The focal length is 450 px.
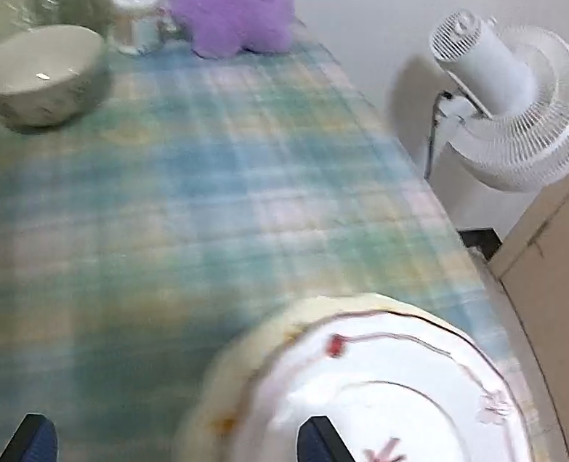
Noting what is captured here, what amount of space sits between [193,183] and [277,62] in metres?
0.232

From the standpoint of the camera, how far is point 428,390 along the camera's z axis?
243mm

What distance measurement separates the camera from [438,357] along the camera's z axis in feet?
0.793

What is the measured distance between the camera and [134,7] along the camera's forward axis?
1.407 ft

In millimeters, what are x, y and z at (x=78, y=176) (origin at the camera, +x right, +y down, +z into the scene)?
(-165, -49, 339)

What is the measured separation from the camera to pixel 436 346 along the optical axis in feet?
0.797

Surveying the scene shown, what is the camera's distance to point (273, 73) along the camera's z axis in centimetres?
48.5

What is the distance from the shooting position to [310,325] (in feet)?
0.790

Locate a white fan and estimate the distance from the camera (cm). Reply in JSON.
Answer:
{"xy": [514, 102], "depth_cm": 59.0}

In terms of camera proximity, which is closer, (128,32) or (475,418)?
(475,418)

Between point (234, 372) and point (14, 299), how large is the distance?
16.3 centimetres

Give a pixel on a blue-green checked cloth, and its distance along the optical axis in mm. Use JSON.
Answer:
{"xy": [106, 247], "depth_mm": 299}

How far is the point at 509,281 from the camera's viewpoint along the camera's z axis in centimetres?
130.8

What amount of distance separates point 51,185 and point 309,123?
24.6 centimetres

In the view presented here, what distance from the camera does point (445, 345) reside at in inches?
9.58

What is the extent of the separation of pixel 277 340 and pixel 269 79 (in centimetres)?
32.8

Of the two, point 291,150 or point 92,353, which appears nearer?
point 92,353

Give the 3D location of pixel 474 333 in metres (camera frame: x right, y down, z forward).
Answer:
(0.147, 0.070, 0.313)

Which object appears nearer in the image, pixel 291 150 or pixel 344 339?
pixel 344 339
